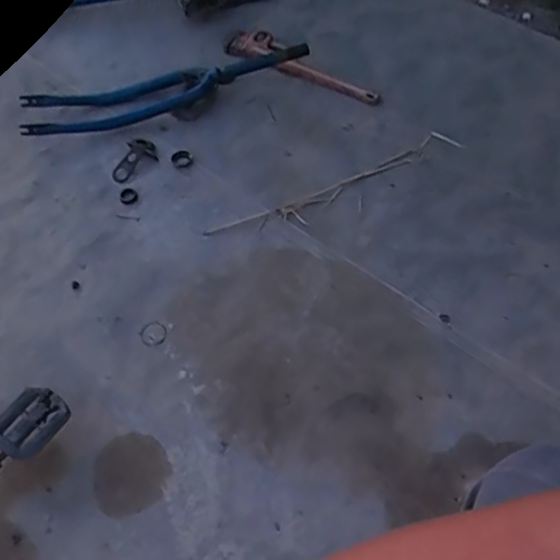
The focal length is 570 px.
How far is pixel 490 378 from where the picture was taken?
2.765 feet

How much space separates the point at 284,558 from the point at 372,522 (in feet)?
0.40

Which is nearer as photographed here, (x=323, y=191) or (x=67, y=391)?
(x=67, y=391)

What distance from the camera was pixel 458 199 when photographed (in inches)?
41.16

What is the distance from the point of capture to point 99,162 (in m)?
1.10

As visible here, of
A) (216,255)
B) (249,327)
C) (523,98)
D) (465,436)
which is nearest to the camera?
(465,436)

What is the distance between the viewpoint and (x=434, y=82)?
4.071ft

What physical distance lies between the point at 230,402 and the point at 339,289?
25.5 centimetres

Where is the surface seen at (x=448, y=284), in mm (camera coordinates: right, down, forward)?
(278, 8, 935)

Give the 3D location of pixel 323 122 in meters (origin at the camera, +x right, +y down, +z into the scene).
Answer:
(0.090, -0.329, 1.184)

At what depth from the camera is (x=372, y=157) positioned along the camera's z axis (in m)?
1.09

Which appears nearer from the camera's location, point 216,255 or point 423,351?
point 423,351

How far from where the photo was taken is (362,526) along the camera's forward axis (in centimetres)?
73.3

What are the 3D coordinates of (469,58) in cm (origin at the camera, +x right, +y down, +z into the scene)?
(40.8, -47.7, 121.9)

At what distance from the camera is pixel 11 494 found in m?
0.75

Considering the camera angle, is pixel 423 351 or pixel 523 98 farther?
pixel 523 98

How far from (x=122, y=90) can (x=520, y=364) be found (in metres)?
0.94

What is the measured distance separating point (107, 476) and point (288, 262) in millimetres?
432

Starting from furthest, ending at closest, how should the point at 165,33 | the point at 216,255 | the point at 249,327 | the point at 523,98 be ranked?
the point at 165,33
the point at 523,98
the point at 216,255
the point at 249,327

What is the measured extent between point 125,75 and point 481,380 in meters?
0.95

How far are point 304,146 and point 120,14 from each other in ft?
1.88

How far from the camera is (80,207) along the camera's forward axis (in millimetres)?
1035

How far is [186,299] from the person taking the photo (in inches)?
36.57
